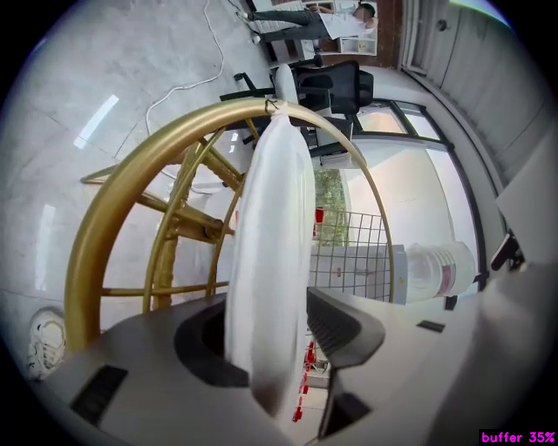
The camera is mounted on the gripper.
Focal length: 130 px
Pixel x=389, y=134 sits 45.2 inches from the camera.
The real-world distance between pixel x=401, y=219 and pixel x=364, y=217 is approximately 15.2 inches.
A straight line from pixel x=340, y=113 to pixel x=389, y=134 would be 29.3 inches long.
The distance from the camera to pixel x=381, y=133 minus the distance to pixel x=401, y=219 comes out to 7.3 inches.
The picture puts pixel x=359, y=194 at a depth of 46.5 inches.
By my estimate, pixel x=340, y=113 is 40.0 inches from the camera.
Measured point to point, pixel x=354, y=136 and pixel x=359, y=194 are 30.1 inches apart.
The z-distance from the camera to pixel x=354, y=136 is 50.4 inches.
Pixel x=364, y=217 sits 44.2 inches from the camera.
